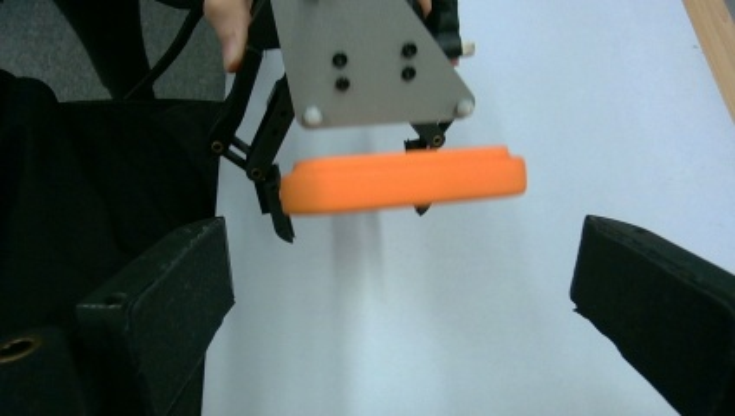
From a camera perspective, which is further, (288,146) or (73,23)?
(73,23)

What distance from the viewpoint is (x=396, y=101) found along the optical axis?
123 millimetres

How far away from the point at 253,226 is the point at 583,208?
275 millimetres

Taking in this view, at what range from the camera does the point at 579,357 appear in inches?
11.08

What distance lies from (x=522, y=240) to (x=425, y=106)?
0.22 m

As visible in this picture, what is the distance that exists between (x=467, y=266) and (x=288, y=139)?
173 mm

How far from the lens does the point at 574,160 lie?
34.0 centimetres

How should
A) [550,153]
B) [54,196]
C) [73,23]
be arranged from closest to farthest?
[54,196], [550,153], [73,23]

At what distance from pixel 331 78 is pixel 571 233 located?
278mm

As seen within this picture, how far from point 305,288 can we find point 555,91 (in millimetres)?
299

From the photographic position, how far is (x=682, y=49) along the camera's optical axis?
1.348ft

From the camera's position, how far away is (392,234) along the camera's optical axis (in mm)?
291

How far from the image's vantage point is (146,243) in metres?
0.30

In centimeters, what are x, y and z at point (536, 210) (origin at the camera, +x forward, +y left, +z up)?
(31.7, -14.3, -0.3)

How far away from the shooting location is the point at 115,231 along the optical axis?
0.921 ft

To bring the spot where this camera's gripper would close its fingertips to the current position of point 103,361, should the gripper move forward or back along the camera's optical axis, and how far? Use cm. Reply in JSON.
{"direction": "back", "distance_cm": 5.6}

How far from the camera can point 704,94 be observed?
0.39 metres

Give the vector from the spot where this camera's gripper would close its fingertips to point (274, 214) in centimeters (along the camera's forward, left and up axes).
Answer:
(8.8, 5.8, 0.3)

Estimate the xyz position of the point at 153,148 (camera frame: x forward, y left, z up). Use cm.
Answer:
(36.0, 20.5, 5.7)

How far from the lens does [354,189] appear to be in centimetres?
10.2

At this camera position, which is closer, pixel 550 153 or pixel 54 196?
pixel 54 196

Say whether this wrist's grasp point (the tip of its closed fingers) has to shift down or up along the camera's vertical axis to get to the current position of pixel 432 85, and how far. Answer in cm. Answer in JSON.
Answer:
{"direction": "up", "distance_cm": 4.6}

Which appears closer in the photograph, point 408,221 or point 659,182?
point 408,221

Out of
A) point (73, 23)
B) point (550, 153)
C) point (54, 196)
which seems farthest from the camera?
point (73, 23)

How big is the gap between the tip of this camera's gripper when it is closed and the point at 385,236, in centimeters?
17.8

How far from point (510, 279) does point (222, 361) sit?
21.6cm

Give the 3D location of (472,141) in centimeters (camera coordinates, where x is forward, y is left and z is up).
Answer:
(33.0, -9.2, 5.8)
